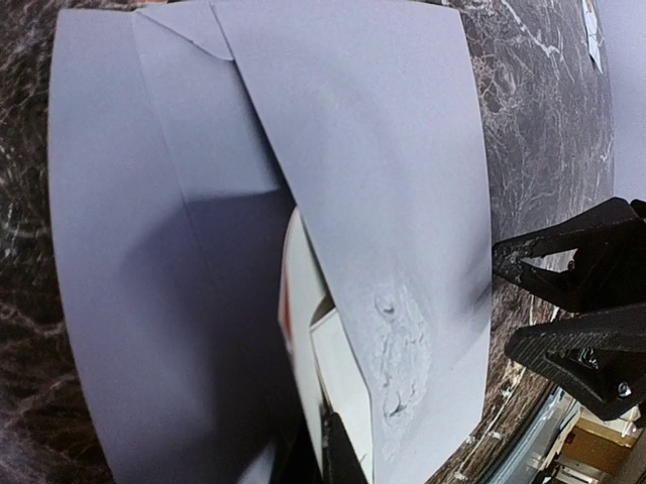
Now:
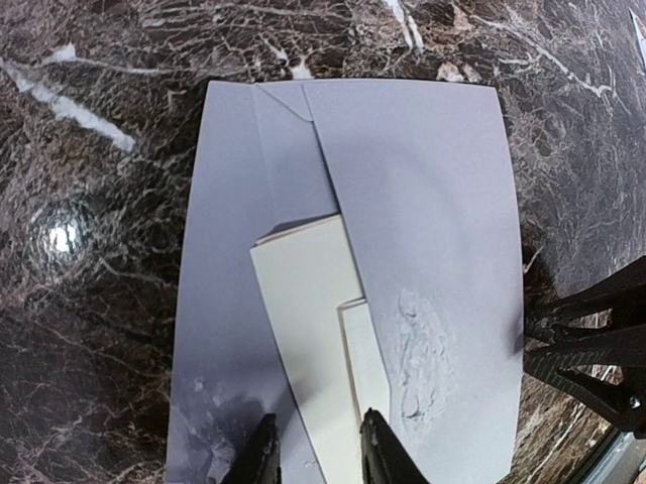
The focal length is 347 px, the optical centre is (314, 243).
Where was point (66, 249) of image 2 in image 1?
out of view
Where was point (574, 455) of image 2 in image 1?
[504, 432]
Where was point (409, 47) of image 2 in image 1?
out of view
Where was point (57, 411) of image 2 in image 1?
out of view
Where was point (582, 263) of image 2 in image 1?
hidden
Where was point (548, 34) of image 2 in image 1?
out of view
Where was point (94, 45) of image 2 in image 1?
out of view
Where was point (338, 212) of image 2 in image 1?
moved
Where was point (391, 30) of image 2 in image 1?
out of view
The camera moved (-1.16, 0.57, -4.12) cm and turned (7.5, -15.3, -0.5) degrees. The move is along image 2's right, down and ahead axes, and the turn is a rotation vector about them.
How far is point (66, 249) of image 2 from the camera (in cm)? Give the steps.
Same point in image 1: out of view, so can't triangulate
Depth ≈ 8.3 cm
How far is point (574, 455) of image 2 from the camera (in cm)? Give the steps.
Same point in image 1: (504, 432)
Lens distortion: too large to triangulate
Depth ≈ 20.6 cm
